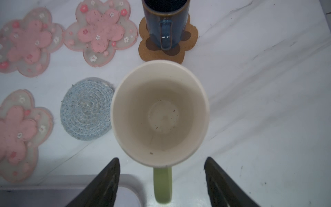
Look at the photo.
How far away along the pointing direction is the brown paw coaster near (189, 34) from the gripper fingertips? Round it. Reply in plain English.
Answer:
The approach depth from the fingertips to the brown paw coaster near (189, 34) is about 19 centimetres.
Relative to the gripper, how far over to the left or right is the grey knitted round coaster near (86, 109)? Round it. Reply in plain English.
Answer:
The side offset from the fingertips to the grey knitted round coaster near (86, 109) works out to 13 centimetres left.
Range to the light green handled mug near (159, 110)? Round it. Reply in plain English.
Answer:
From the lens, the light green handled mug near (159, 110) is about 19 centimetres away.
What's the camera depth reading for the grey knitted round coaster near (86, 109)? Round it. Reply in plain English.
Answer:
Seen from the camera, the grey knitted round coaster near (86, 109) lies at a depth of 21 centimetres.
fingertips to the small dark navy mug near (165, 21), full move in tool frame pls
Round it. Reply in plain English.
Answer:
Reaching the small dark navy mug near (165, 21) means the fingers travel 1 centimetre right, 10 centimetres up and 11 centimetres forward.
